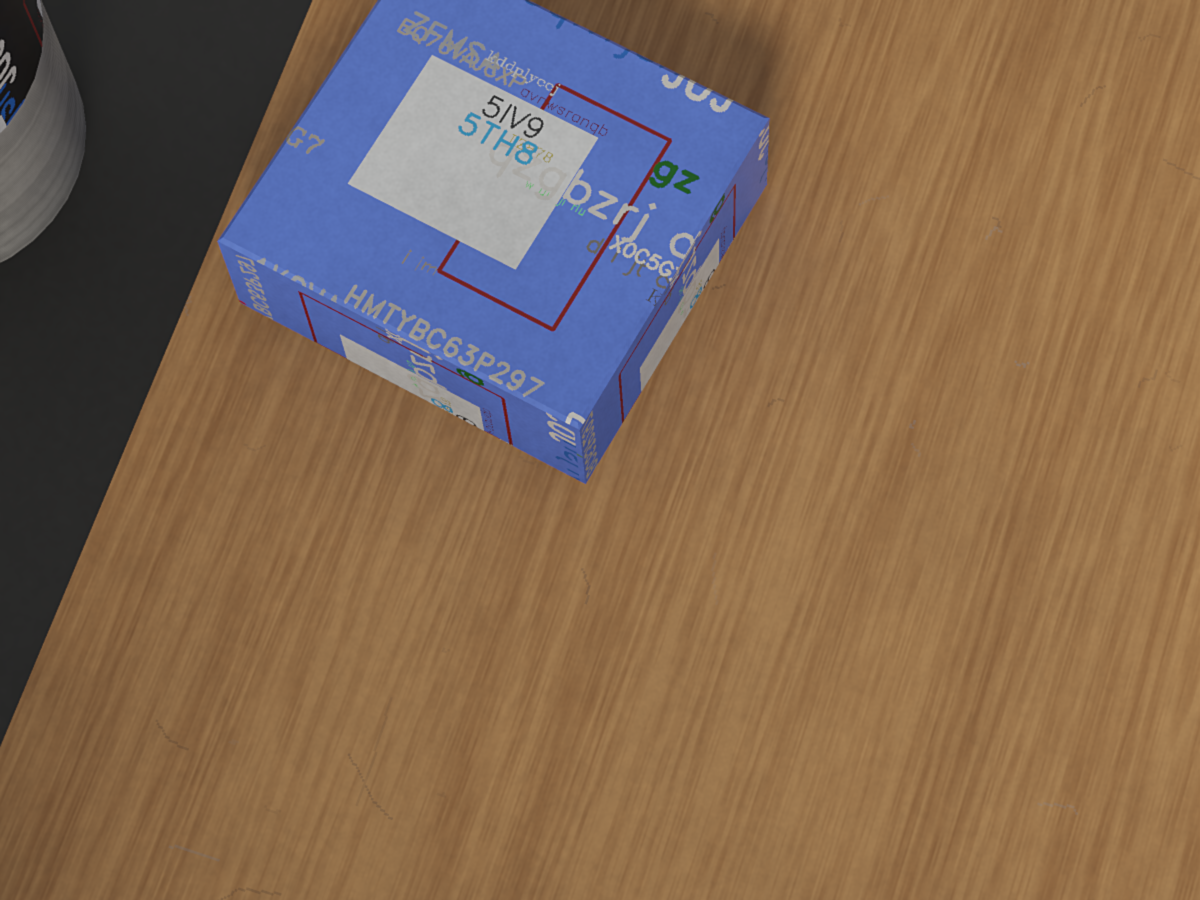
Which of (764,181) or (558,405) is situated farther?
(764,181)

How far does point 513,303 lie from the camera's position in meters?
0.533

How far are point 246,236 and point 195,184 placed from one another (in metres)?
0.043

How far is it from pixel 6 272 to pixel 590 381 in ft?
0.399

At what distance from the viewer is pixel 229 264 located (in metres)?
0.548

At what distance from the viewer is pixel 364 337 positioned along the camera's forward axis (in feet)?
1.784

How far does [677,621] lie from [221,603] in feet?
0.271

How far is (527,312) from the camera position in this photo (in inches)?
20.94

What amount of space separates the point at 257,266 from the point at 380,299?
0.024 m

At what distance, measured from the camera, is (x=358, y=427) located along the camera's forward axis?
557mm

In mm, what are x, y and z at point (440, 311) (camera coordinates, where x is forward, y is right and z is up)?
(533, -28, 24)

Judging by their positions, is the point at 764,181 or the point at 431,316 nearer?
the point at 431,316

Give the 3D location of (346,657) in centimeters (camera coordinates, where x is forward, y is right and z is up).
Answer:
(54.1, -4.5, -3.7)

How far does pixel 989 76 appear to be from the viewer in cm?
57.8

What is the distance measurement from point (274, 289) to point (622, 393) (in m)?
0.066

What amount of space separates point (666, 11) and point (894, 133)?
0.051 metres

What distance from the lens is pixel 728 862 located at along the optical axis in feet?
1.725

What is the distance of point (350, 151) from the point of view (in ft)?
1.786

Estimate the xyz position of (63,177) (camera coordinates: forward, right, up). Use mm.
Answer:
(571, -102, 52)

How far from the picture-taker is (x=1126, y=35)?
0.580 m
